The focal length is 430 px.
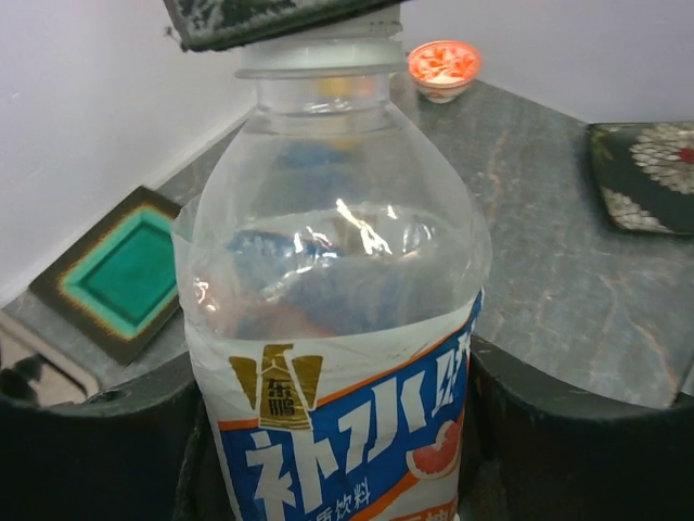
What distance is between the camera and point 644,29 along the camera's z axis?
0.561 metres

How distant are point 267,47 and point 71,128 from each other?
60.6 cm

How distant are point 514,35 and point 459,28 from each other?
10.2 cm

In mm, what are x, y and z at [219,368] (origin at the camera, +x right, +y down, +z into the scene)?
(-25, 20, 80)

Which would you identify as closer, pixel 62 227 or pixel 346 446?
pixel 346 446

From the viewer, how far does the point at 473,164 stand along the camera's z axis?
620mm

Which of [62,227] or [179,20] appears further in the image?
[62,227]

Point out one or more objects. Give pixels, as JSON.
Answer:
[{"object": "clear bottle", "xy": [336, 326]}]

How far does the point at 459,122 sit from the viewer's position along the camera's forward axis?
0.670 m

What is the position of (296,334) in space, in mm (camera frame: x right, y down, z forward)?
(-11, 14, 80)

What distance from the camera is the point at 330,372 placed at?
0.078m

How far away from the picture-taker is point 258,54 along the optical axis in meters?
0.078

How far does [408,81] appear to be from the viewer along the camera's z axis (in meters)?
0.728

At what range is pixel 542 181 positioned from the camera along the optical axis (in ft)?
1.940

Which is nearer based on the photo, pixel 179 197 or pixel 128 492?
pixel 128 492

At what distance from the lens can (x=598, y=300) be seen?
1.612 ft

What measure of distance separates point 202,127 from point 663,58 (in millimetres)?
687
